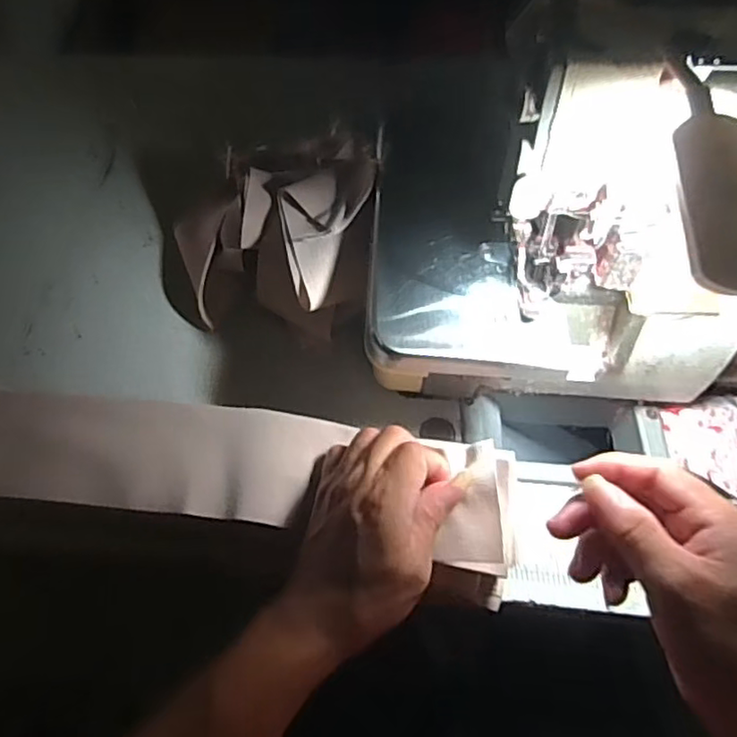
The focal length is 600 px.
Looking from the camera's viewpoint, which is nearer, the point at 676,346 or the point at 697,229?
the point at 697,229

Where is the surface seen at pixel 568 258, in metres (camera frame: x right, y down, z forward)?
(0.113, -0.066, 0.362)

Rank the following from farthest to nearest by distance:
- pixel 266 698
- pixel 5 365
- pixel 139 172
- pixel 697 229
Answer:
pixel 139 172 → pixel 5 365 → pixel 266 698 → pixel 697 229

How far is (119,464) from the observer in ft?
1.227

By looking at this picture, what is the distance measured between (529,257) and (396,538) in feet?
0.596

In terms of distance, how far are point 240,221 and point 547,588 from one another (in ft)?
1.071

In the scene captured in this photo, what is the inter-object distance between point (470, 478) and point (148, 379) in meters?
0.254

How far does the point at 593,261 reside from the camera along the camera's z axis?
362 millimetres

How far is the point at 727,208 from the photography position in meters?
0.255

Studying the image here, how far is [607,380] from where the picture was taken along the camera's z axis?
0.434 metres

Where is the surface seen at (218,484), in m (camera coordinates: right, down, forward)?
(-0.092, 0.067, 0.370)

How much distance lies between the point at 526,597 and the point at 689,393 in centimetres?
17.6

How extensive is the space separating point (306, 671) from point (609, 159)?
0.292 metres

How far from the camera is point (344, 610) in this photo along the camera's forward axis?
31.3cm

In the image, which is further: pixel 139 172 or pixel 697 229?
pixel 139 172

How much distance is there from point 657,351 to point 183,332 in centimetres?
33.6

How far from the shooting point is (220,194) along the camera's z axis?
0.536 metres

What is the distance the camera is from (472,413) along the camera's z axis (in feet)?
1.515

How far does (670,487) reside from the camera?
1.014ft

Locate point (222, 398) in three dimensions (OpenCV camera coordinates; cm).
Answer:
(-11.2, 2.1, 45.2)

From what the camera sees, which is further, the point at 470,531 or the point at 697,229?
the point at 470,531

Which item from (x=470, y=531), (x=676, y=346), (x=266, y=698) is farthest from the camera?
(x=676, y=346)

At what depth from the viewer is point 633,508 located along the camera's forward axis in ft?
1.015
